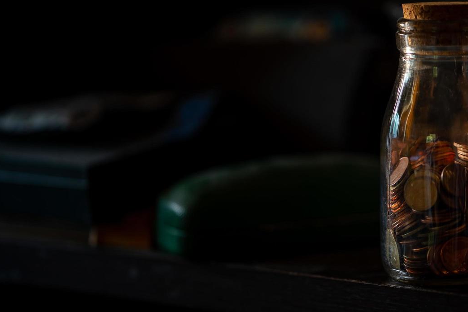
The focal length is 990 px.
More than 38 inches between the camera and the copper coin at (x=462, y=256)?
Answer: no
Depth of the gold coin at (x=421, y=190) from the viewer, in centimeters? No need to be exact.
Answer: approximately 43 centimeters
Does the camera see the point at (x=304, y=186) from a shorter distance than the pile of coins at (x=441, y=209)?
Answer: no
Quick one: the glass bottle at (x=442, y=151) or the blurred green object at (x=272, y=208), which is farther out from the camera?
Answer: the blurred green object
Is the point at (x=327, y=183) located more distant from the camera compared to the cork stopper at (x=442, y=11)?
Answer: yes
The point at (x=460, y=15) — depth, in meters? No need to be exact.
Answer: approximately 0.43 meters
